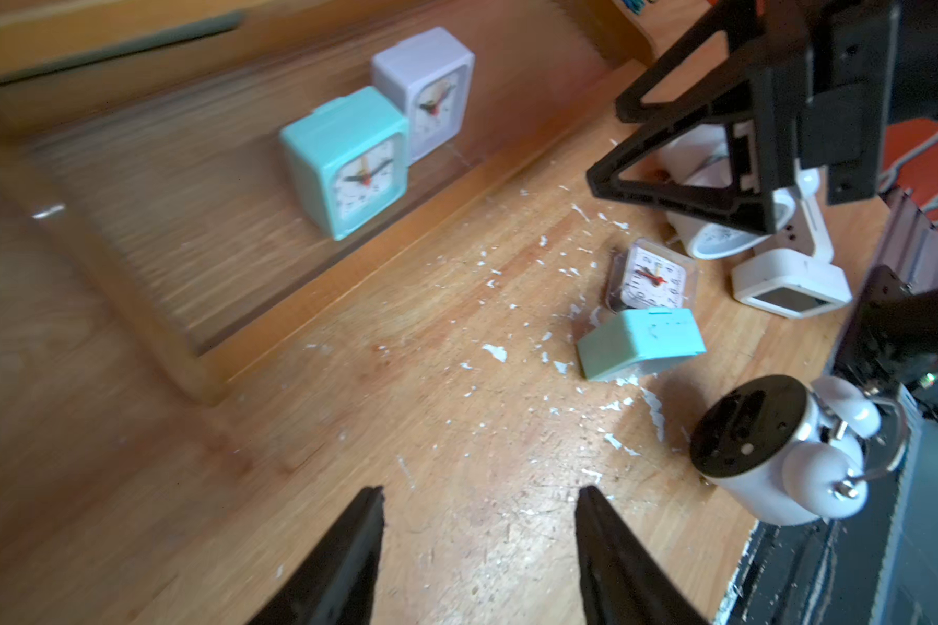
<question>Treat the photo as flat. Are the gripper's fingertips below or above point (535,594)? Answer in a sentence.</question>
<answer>In the photo, the gripper's fingertips are above point (535,594).</answer>
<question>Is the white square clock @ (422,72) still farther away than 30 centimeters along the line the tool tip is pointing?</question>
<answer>no</answer>
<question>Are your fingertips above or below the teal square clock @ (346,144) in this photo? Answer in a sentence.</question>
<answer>In the photo, the fingertips are below the teal square clock @ (346,144).</answer>
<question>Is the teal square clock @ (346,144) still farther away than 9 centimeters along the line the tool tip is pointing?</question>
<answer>yes</answer>
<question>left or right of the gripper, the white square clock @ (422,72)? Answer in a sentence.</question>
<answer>In the photo, the white square clock @ (422,72) is found to the left of the gripper.</answer>
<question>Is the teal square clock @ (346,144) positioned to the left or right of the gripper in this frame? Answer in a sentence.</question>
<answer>To grasp the teal square clock @ (346,144), the jaws have to slide left.</answer>
